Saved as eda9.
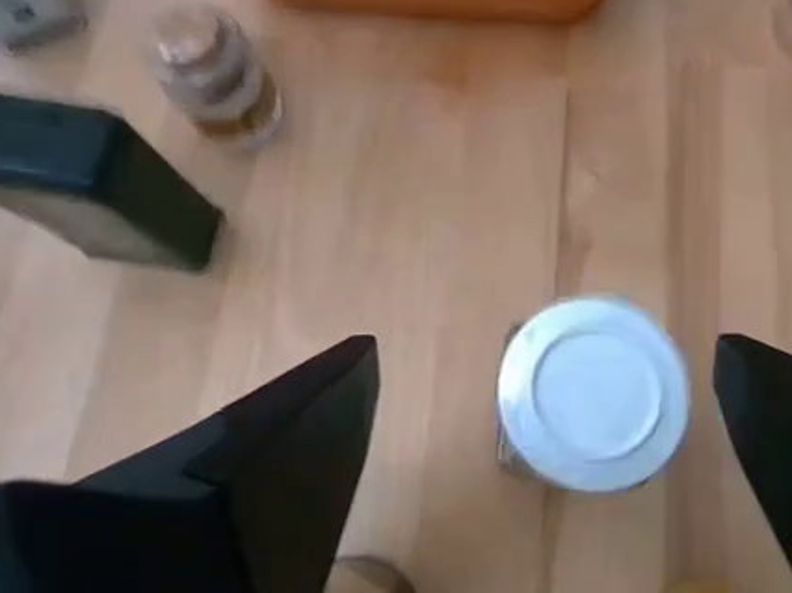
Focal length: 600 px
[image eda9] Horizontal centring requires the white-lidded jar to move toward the left.
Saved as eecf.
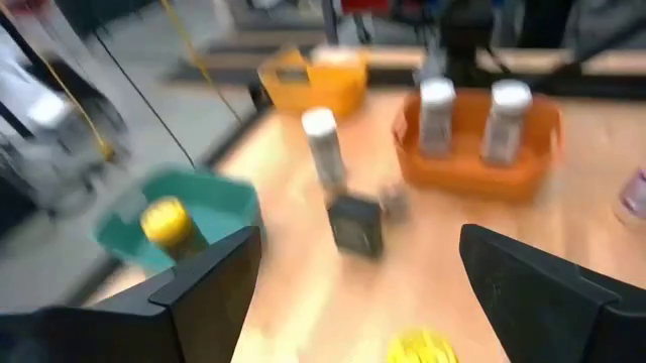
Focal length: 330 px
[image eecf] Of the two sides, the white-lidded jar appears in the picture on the right.
